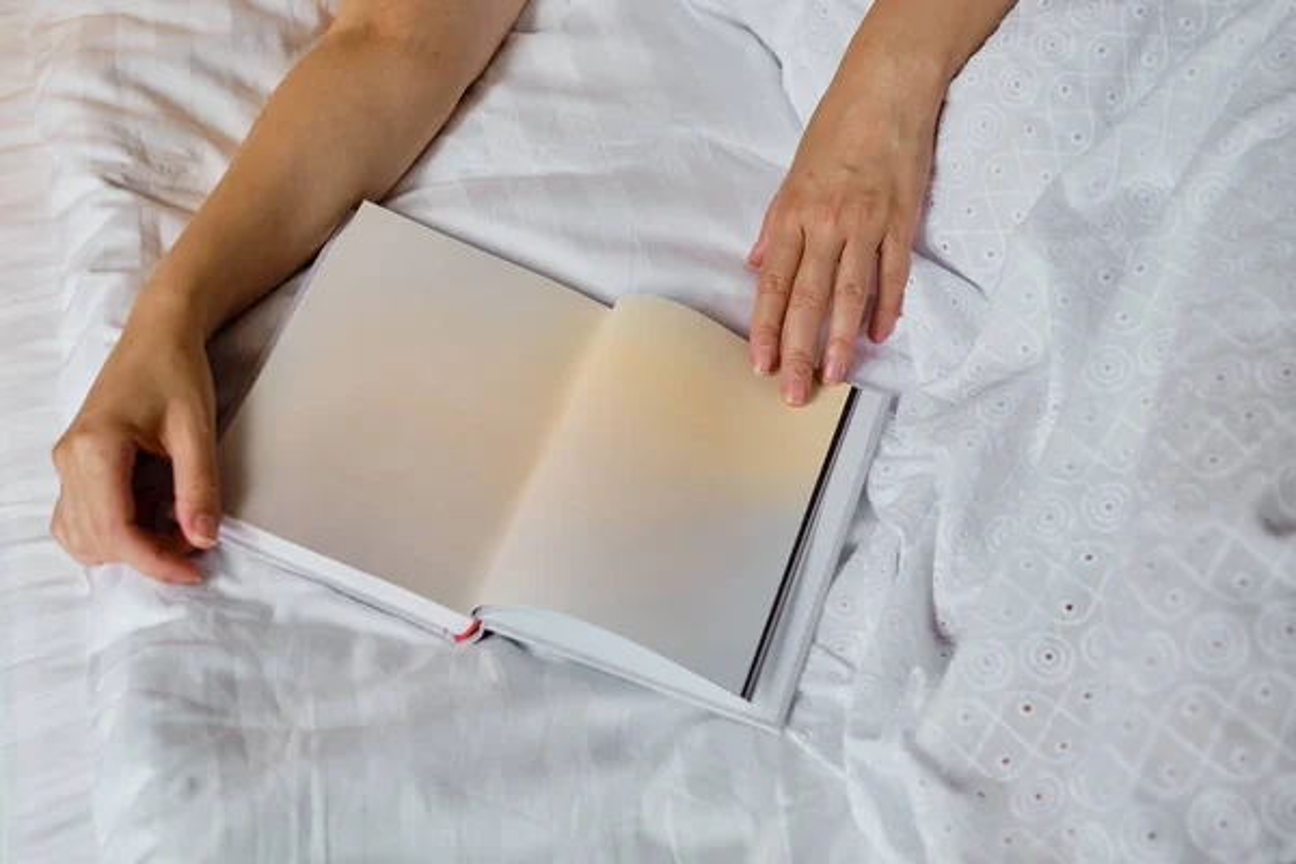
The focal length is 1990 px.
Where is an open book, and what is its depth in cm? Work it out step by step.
Location: (545, 465)
Edge pixels: (260, 374), (837, 562)
Size in the image = sqrt((837 - 260)**2 + (562 - 374)**2) = 607 px
Physical size ~ 32.3 cm
Distance = focal length * physical size / size in the image = 1990 * 32.3 / 607 = 105.9 cm
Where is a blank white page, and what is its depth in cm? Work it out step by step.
Location: (407, 405)
Edge pixels: (316, 551), (497, 262)
Size in the image = sqrt((497 - 316)**2 + (551 - 262)**2) = 341 px
Physical size ~ 18.6 cm
Distance = focal length * physical size / size in the image = 1990 * 18.6 / 341 = 108.5 cm
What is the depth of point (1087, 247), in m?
1.055
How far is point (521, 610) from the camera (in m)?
1.022
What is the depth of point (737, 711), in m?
1.015
